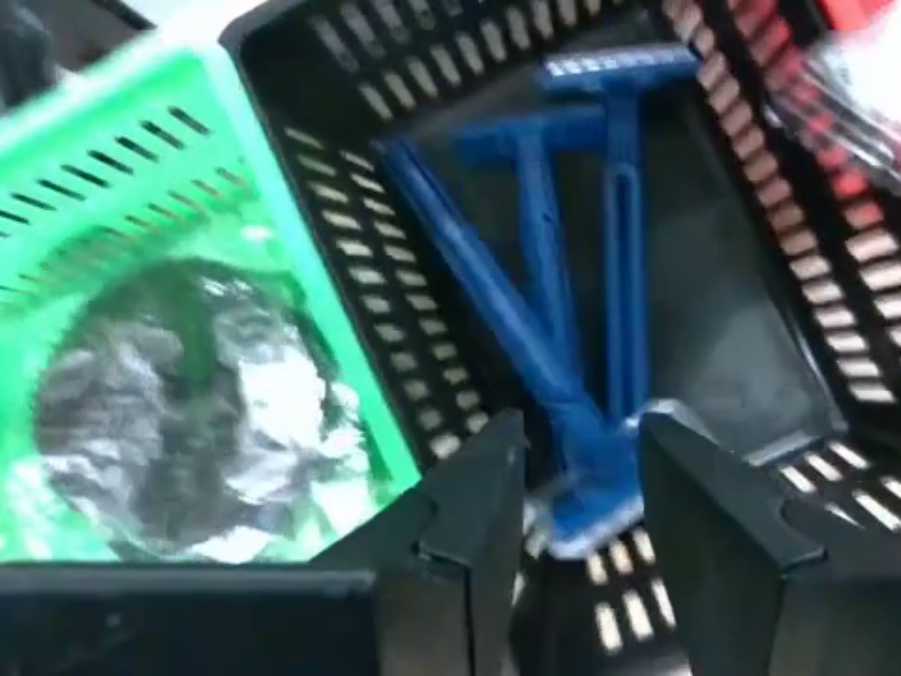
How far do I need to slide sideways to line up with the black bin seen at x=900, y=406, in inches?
right: 2.9 in
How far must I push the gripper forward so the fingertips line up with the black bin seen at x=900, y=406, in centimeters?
2.8 cm
